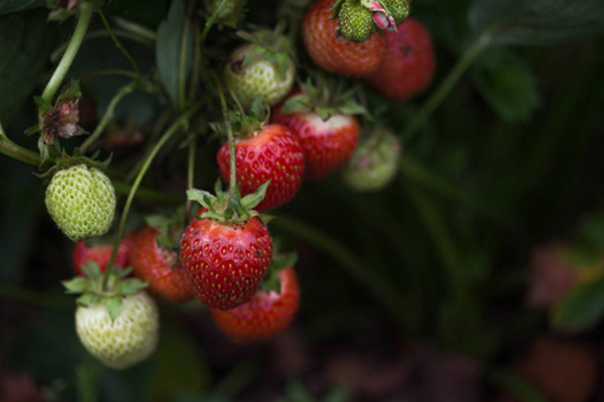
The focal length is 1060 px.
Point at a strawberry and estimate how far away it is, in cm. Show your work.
Location: (226, 248)
Edge pixels: (222, 308), (228, 194)
Size in the image = sqrt((228 - 222)**2 + (308 - 194)**2) = 114 px
Real size ~ 3.5 cm
Depth = focal length * real size / size in the image = 1060 * 3.5 / 114 = 32.5 cm
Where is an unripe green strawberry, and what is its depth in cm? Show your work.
Location: (121, 331)
Edge pixels: (78, 335), (159, 326)
Size in the image = sqrt((159 - 78)**2 + (335 - 326)**2) = 81 px
Real size ~ 2.7 cm
Depth = focal length * real size / size in the image = 1060 * 2.7 / 81 = 35.3 cm
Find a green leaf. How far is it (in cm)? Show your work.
Location: (506, 85)
Edge pixels: (485, 52), (528, 117)
Size in the image = sqrt((528 - 485)**2 + (117 - 52)**2) = 78 px
Real size ~ 3.6 cm
Depth = focal length * real size / size in the image = 1060 * 3.6 / 78 = 48.9 cm
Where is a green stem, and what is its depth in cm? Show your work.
Location: (140, 180)
Edge pixels: (104, 288), (197, 102)
Size in the image = sqrt((197 - 104)**2 + (288 - 102)**2) = 208 px
Real size ~ 6.9 cm
Depth = focal length * real size / size in the image = 1060 * 6.9 / 208 = 35.2 cm
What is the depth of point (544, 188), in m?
0.618
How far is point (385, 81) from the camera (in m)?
0.387
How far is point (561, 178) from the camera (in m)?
0.603
